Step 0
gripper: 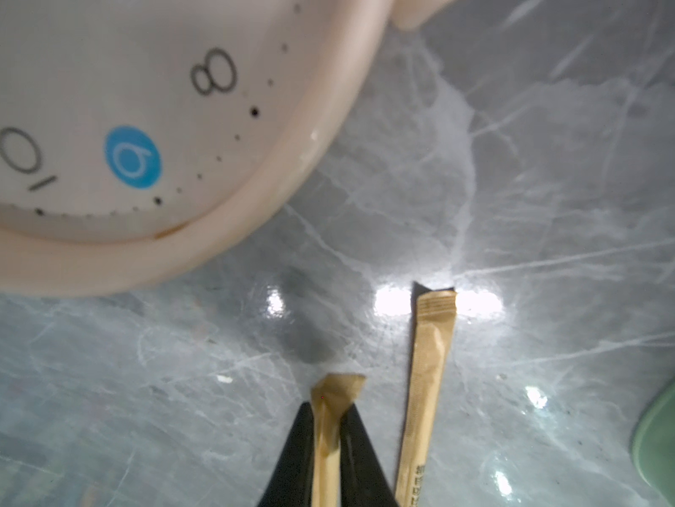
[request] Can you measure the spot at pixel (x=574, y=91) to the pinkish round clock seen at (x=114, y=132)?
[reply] 4.0 in.
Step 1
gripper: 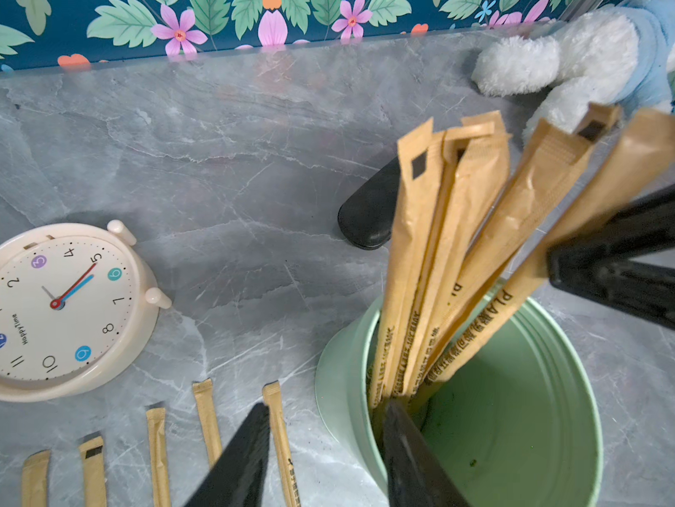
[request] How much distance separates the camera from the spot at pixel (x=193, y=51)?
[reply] 14.9 in.
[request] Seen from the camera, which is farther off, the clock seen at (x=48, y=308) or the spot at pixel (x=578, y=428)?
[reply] The clock seen at (x=48, y=308).
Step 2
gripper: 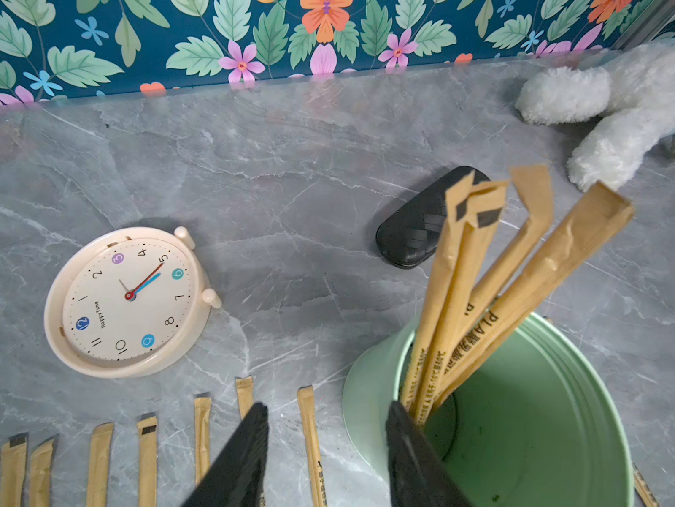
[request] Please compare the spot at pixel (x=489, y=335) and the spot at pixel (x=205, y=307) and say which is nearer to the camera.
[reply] The spot at pixel (x=489, y=335).
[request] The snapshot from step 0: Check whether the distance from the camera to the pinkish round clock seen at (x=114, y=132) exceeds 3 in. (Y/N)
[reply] N.
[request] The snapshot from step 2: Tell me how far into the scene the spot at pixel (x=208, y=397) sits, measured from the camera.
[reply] 9.8 in.
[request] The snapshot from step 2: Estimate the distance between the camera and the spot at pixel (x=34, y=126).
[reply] 13.6 in.
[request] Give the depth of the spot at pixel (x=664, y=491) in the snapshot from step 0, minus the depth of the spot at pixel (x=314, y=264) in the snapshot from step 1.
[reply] -6.6 in.
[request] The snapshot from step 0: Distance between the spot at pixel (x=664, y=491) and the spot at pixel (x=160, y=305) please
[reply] 8.5 in.
